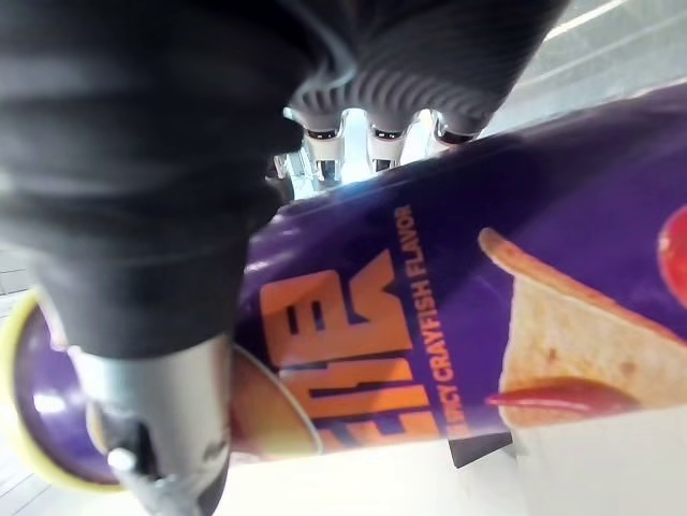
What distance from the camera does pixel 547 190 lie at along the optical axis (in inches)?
2.97

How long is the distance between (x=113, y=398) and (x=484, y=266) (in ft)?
0.279

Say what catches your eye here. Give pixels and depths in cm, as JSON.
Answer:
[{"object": "can", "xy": [483, 290], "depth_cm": 7.8}]

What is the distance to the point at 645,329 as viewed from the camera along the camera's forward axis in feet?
0.235

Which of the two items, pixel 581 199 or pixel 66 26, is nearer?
pixel 66 26

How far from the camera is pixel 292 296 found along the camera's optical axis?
84 millimetres

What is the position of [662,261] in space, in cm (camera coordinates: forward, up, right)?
(6.9, 0.2, 7.1)

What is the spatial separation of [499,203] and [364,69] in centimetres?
4.4

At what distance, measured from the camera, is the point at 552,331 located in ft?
0.248

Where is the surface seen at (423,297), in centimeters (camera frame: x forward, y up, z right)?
(7.9, -0.6, 2.2)

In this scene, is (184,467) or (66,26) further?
(184,467)

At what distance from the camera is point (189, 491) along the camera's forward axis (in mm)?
78

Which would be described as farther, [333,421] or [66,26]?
[333,421]

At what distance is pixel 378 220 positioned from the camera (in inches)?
3.30

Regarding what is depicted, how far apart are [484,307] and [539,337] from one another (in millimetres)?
14

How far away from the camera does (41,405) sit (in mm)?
94

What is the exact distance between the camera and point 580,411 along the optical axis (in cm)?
7.7

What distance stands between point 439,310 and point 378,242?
2.2 centimetres
